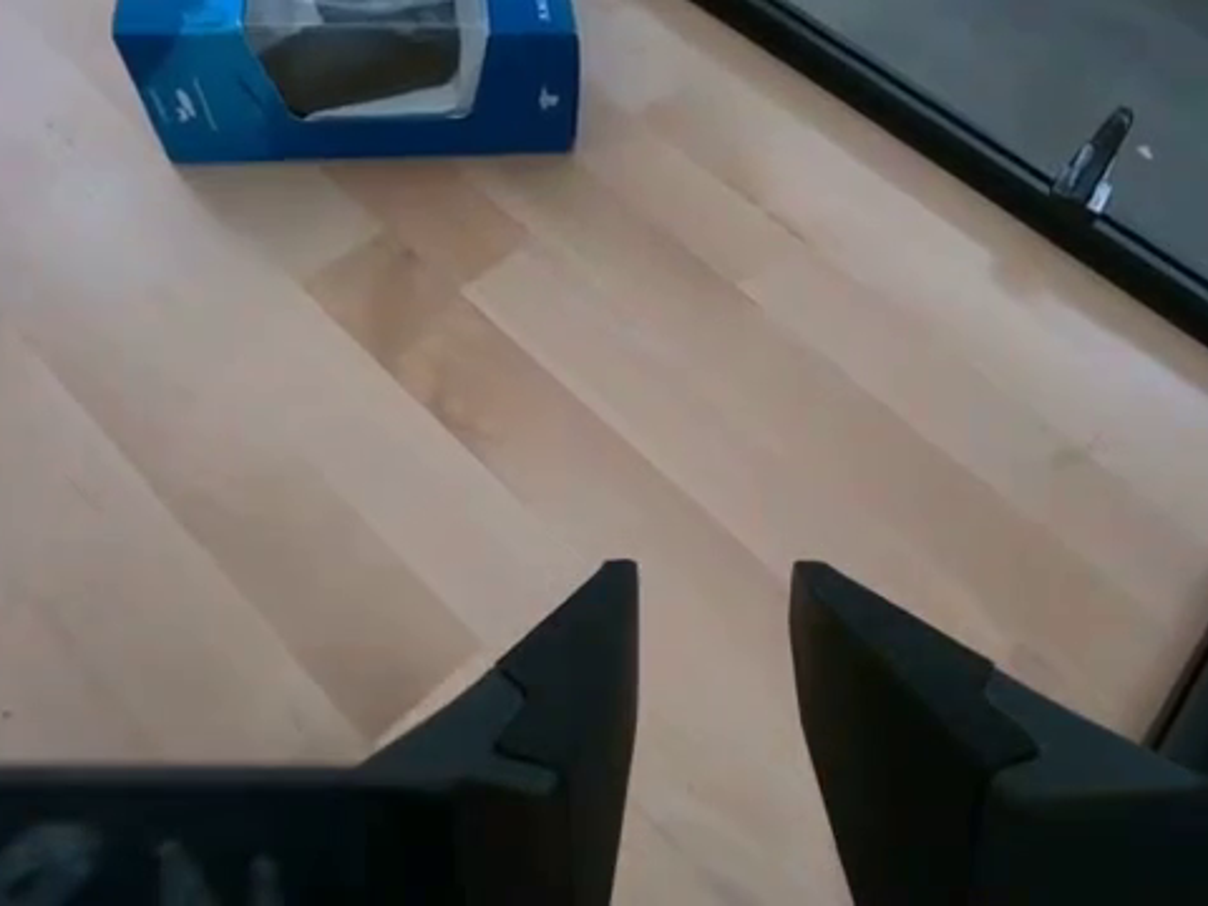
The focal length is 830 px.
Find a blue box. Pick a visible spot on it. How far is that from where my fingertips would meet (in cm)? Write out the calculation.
Where the fingertips would meet: at (724, 592), depth ≈ 10.9 cm
Blue box: at (280, 79), depth ≈ 34.8 cm
Ahead = object depth - fingertip depth = 34.8 - 10.9 = 23.9 cm
Right of the fingertips ≈ -16.6 cm
Down from the fingertips ≈ -17.7 cm
Total distance = √(ahead² + right² + down²) = √(23.9² + (-16.6)² + (-17.7)²) = 34.1 cm
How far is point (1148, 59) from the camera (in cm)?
197.2
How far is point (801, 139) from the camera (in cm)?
43.1
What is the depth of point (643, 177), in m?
0.404
